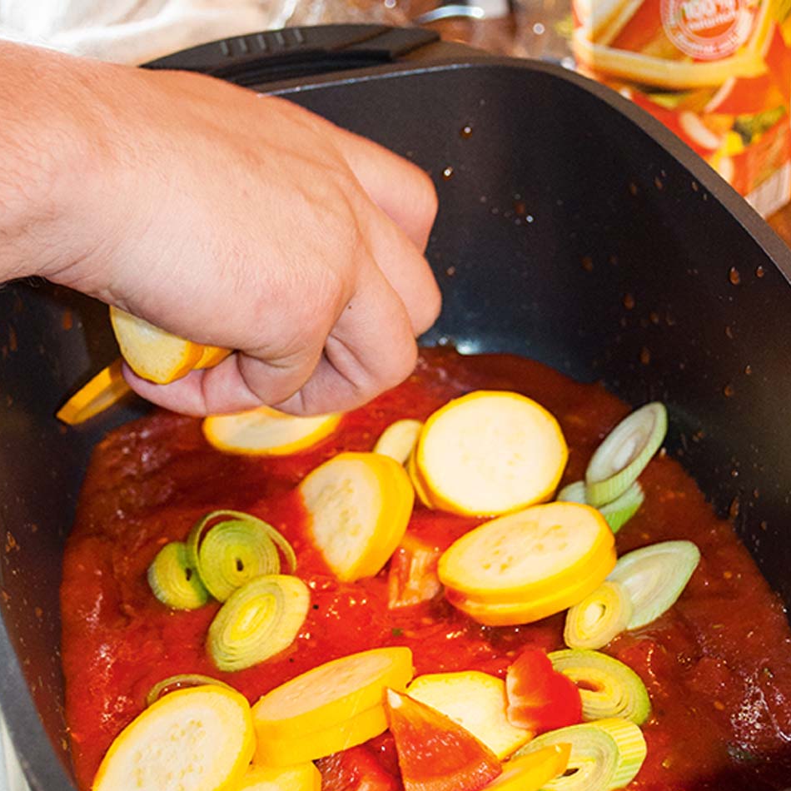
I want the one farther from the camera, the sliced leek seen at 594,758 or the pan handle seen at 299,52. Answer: pan handle
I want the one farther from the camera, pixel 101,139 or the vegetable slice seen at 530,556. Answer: vegetable slice seen at 530,556
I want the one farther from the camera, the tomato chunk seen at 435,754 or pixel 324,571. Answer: pixel 324,571
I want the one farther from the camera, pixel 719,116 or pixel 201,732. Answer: pixel 719,116
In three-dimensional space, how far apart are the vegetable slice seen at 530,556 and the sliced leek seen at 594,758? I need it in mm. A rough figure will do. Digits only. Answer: 75
